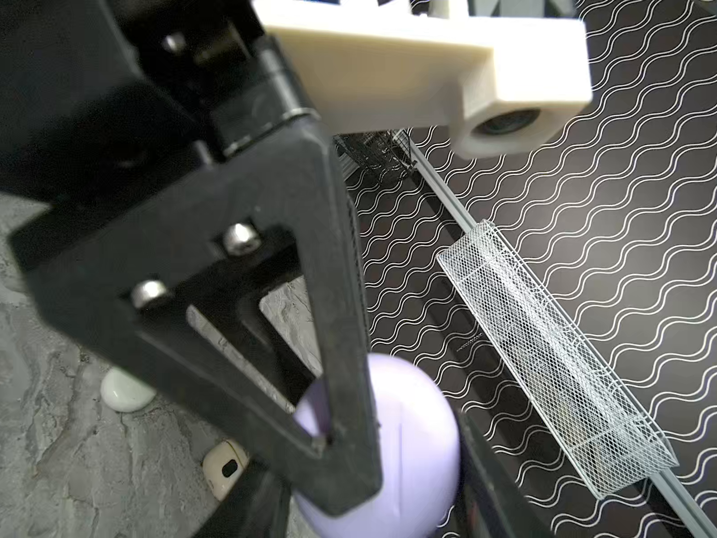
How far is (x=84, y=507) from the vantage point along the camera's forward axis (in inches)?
10.26

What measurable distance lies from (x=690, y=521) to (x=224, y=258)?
70.3 centimetres

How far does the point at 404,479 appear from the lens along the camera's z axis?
76mm

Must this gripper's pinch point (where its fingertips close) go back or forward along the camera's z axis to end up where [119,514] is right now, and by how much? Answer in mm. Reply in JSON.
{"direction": "forward", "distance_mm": 178}

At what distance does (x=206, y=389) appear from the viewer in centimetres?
6.6

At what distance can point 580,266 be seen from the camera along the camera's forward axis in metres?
0.552

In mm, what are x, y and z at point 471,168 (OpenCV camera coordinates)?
(260, -216, 676)

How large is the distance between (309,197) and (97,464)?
14.13 inches

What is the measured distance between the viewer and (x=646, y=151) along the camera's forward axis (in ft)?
1.735

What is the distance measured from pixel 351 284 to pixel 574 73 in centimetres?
7.9

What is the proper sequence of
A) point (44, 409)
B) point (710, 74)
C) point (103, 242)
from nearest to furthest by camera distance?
point (103, 242) < point (44, 409) < point (710, 74)

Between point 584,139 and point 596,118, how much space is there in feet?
0.143

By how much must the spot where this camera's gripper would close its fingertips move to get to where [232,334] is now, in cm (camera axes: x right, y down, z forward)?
(-4.7, -2.7, 1.3)

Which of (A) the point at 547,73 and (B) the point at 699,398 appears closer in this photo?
(A) the point at 547,73

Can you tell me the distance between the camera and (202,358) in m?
0.071

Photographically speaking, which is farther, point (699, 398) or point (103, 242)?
point (699, 398)

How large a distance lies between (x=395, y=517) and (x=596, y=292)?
2.061 ft

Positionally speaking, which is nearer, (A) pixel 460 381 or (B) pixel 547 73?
(B) pixel 547 73

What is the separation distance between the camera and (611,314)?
52.0 centimetres

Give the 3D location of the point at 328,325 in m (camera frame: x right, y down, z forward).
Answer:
(-0.006, 0.011, 0.065)

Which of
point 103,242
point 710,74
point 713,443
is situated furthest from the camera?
point 710,74

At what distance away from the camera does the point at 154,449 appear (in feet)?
1.050

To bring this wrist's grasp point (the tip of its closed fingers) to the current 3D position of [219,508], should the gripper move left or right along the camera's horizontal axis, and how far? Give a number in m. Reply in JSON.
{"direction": "left", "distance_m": 0.030}

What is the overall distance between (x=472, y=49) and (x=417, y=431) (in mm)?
92

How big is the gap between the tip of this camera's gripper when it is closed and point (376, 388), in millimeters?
21

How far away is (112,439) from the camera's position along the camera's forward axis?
0.299 meters

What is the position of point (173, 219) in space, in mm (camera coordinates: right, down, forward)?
(-35, -9, 58)
